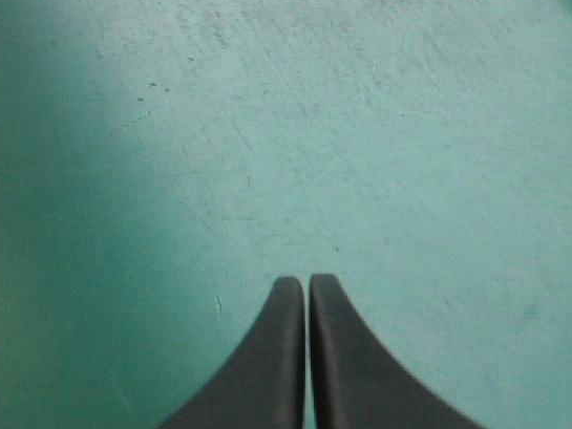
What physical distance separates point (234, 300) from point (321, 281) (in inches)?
5.76

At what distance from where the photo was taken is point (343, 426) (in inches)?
2.57

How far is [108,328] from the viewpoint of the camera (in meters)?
0.247

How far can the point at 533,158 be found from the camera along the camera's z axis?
0.933 ft

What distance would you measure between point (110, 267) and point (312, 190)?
0.109 metres

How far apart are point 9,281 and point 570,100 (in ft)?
1.055

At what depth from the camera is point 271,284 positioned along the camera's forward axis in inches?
10.03

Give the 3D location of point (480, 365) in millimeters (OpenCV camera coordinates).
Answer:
(86, 67, 235)

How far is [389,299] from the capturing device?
25.0cm

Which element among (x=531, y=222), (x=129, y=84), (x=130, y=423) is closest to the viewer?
(x=130, y=423)

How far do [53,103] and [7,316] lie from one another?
12.9 cm

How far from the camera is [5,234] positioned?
0.272 meters

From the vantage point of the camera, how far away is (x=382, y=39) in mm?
331

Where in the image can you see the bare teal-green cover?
(316, 108)

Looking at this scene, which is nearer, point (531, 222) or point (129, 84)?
point (531, 222)

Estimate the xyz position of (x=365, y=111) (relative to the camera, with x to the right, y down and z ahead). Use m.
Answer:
(0.047, -0.061, 0.303)

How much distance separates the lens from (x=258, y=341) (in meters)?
0.089

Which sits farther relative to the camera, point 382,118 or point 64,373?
point 382,118
